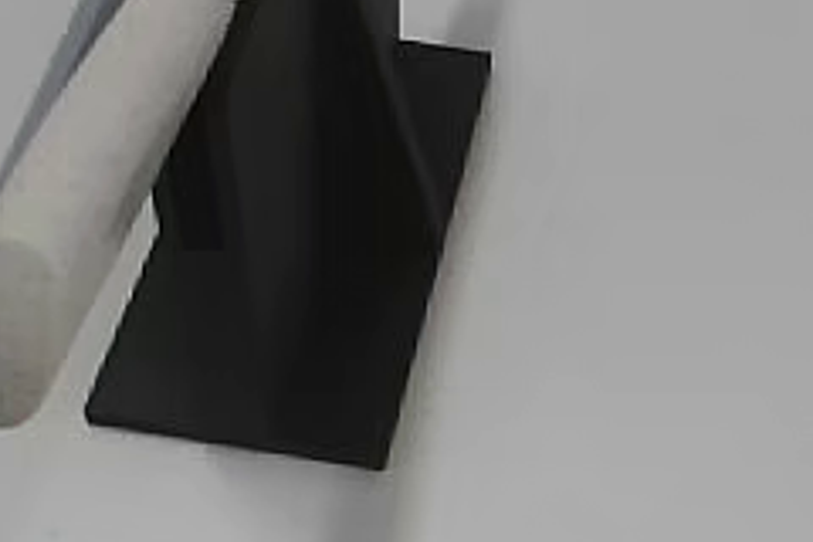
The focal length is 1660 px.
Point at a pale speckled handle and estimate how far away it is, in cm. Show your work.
Position in the image: (45, 245)
Endpoints: (48, 114), (156, 170)
Size in pixels = √((156 - 48)² + (170 - 114)²) = 122 px
True size ≈ 2.0 cm
Depth = focal length × true size / size in pixels = 1660 × 2.0 / 122 = 27.2 cm
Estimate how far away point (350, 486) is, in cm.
41.4
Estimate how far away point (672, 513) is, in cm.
41.2
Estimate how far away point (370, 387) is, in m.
0.43
